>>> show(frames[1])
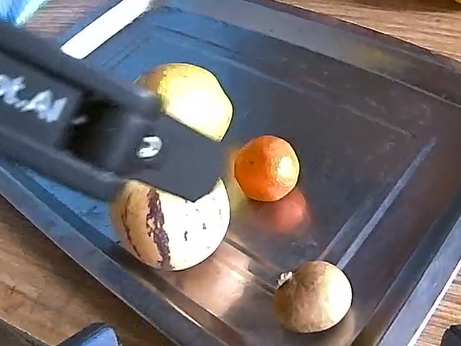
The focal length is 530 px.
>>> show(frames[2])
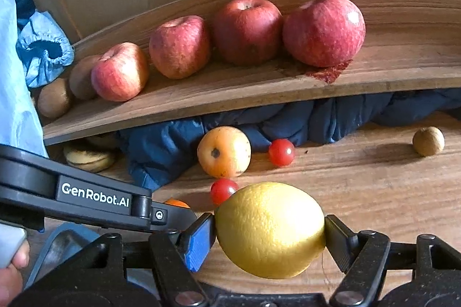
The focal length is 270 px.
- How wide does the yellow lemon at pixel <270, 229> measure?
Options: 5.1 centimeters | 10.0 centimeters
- 5.1 centimeters
